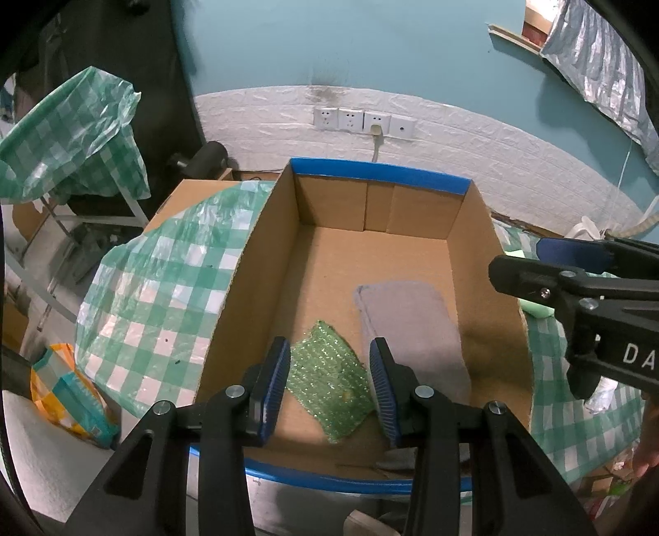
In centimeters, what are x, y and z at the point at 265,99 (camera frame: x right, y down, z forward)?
(-21.8, -62.0, 70.3)

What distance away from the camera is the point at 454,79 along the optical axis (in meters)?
0.500

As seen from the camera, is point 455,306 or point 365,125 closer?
point 455,306

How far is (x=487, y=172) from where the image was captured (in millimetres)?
719

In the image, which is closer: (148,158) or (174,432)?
(174,432)

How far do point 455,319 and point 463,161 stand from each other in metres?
0.717

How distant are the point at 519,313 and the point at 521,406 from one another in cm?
7.3

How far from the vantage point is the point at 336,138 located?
79.5cm

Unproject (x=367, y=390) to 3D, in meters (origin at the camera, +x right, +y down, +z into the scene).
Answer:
(0.038, 0.107, 0.223)

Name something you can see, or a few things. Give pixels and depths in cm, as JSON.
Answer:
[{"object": "cardboard box", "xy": [264, 264], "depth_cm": 23.7}, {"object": "green sparkly scouring cloth", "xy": [330, 388], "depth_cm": 22.3}, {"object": "grey towel", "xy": [412, 330], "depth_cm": 23.7}]

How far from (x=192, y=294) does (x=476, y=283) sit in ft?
1.148

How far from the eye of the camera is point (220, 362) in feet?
0.527

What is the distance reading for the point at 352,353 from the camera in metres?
0.241

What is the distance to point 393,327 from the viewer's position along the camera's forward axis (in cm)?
24.1

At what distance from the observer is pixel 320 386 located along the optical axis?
22.4 cm

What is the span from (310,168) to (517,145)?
2.606 feet

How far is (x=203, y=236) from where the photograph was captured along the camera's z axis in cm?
35.0

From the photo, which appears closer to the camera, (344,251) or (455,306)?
(455,306)
